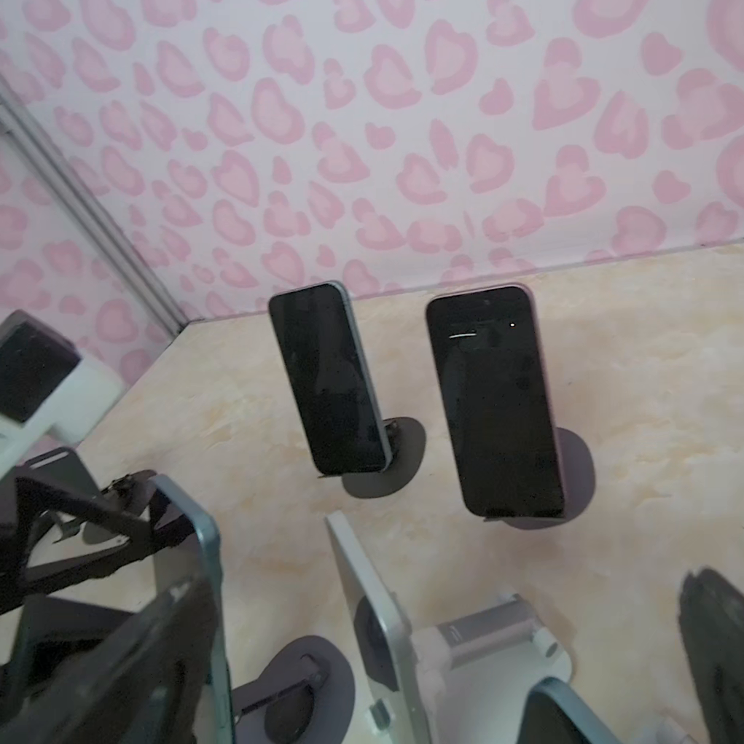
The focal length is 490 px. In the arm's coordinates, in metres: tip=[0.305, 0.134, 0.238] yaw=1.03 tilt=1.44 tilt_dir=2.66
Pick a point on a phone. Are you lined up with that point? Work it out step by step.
Phone: pixel (483, 331)
Going straight down, the gripper lands: below the picture
Offset right in the picture ≈ -0.005 m
Offset up in the picture ≈ 0.195 m
Picture right, in the arm's axes = (cos(yaw), sin(yaw)) = (cos(1.03), sin(1.03)) = (0.515, 0.857)
Picture up, in the arm's axes = (-sin(yaw), cos(yaw)) = (-0.857, 0.515)
Move = offset right × picture right + offset up × picture up = -0.005 × (0.515, 0.857) + 0.195 × (-0.857, 0.515) = (-0.170, 0.096) m
Goal = tip + move = (0.305, 0.134) + (-0.170, 0.096) = (0.135, 0.230) m
Length of the move = √((-0.170)² + 0.096²) = 0.195 m
Lined up (within 0.02 m)? 0.195 ≥ 0.02, so no
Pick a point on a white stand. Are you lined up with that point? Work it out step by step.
White stand: pixel (459, 654)
Going straight down, the gripper lands: below the picture
Offset right in the picture ≈ -0.055 m
Offset up in the picture ≈ 0.064 m
Picture right, in the arm's axes = (cos(yaw), sin(yaw)) = (cos(1.03), sin(1.03)) = (0.515, 0.857)
Picture up, in the arm's axes = (-sin(yaw), cos(yaw)) = (-0.857, 0.515)
Move = offset right × picture right + offset up × picture up = -0.055 × (0.515, 0.857) + 0.064 × (-0.857, 0.515) = (-0.083, -0.014) m
Goal = tip + move = (0.305, 0.134) + (-0.083, -0.014) = (0.222, 0.120) m
Length of the move = √((-0.083)² + (-0.014)²) = 0.084 m
Lined up (within 0.02 m)? 0.084 ≥ 0.02, so no
